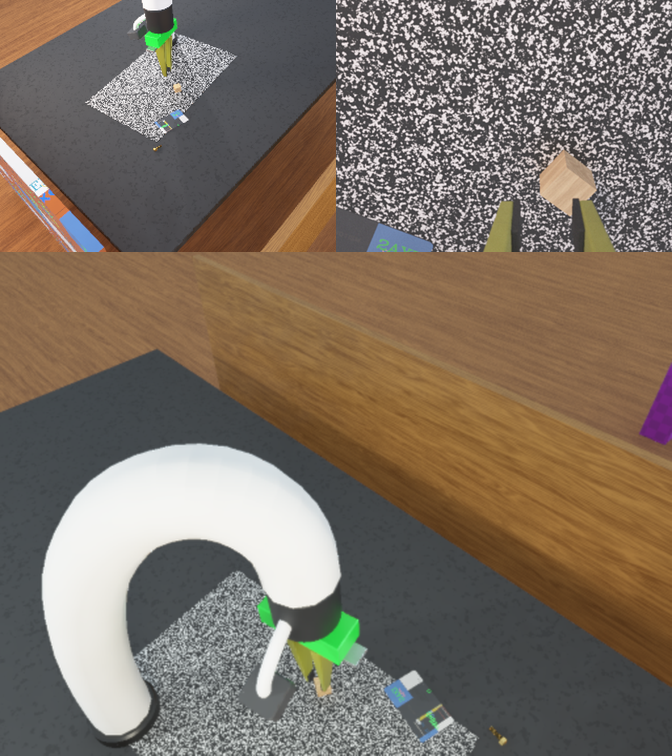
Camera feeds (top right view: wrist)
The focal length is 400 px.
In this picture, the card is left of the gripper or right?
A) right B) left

B) left

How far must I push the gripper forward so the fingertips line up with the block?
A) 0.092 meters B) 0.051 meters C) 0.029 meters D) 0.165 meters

B) 0.051 meters

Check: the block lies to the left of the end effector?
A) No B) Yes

A) No

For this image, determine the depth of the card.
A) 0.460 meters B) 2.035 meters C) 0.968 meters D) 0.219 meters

D) 0.219 meters

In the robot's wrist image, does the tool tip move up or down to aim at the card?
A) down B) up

A) down

